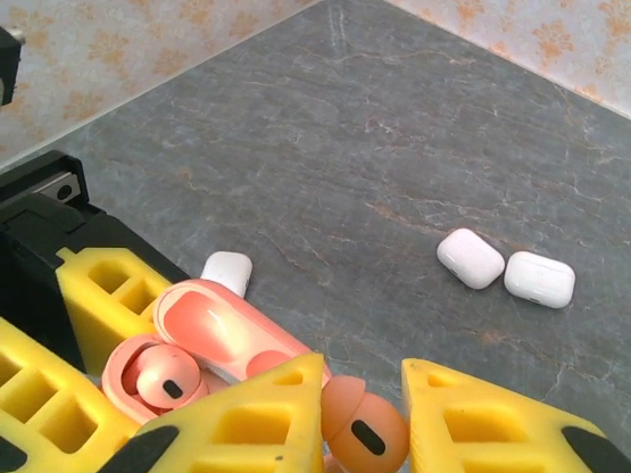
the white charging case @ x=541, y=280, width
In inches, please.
1.7 inches
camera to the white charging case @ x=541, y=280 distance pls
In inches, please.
15.5 inches
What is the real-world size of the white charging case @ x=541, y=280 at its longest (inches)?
2.3 inches
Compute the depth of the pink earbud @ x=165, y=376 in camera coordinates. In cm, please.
11.5 centimeters
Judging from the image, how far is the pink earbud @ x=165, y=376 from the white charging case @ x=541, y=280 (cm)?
34.7 centimeters
